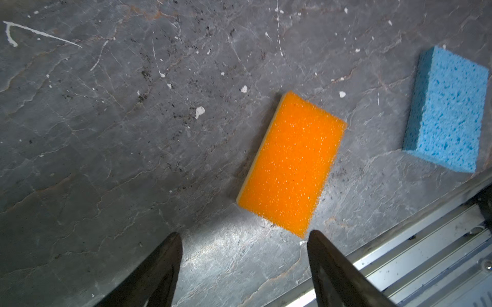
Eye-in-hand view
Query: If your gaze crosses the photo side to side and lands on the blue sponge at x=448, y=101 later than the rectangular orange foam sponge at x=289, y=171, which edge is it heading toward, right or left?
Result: right
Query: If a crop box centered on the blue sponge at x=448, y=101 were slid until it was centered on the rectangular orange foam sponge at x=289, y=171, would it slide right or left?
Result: left
